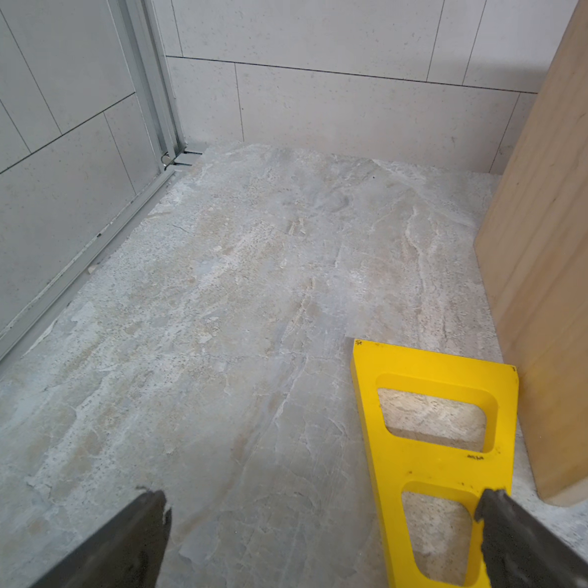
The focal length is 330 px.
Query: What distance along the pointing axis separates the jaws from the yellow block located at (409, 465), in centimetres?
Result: approx. 4.8 cm
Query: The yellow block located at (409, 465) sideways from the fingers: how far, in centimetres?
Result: 4.0 cm right
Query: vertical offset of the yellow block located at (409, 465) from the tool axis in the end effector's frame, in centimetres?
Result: 4.2 cm down
